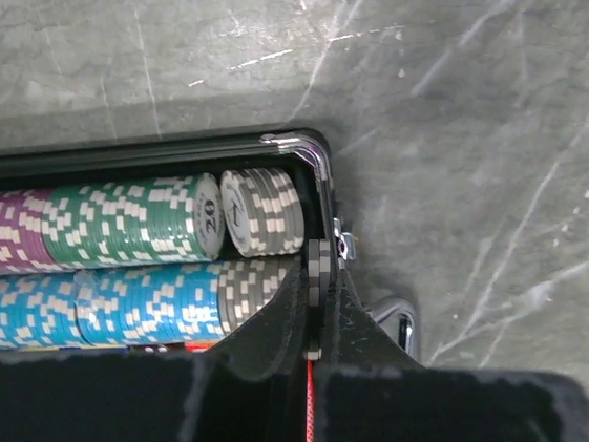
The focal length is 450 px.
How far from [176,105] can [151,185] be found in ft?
0.147

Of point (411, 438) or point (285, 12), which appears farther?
point (285, 12)

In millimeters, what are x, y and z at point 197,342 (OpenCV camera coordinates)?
(-48, 61, 233)

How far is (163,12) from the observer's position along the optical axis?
0.205 metres

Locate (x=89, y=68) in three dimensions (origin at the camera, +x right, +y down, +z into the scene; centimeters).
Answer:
(-9.4, -7.1, 22.1)

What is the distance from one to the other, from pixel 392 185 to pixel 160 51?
0.408 feet

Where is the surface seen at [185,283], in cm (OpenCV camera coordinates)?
(-4.9, 2.9, 21.5)

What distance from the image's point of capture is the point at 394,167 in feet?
0.717

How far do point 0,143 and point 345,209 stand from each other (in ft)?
0.581

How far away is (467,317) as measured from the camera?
248mm

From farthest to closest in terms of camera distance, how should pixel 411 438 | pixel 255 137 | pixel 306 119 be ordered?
pixel 306 119 → pixel 255 137 → pixel 411 438

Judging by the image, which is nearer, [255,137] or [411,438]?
[411,438]

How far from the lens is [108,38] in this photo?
21.4cm

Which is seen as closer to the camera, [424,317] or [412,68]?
[412,68]

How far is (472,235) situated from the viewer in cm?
22.7

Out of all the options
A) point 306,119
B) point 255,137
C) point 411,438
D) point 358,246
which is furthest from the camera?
point 358,246

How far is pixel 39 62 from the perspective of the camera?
223mm

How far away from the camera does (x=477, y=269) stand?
23.5 centimetres

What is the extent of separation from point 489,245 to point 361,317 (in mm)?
157

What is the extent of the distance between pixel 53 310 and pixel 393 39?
0.200 m

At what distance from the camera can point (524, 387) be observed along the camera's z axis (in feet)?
0.103

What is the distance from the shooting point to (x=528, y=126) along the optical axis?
20.1cm

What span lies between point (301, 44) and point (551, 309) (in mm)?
193
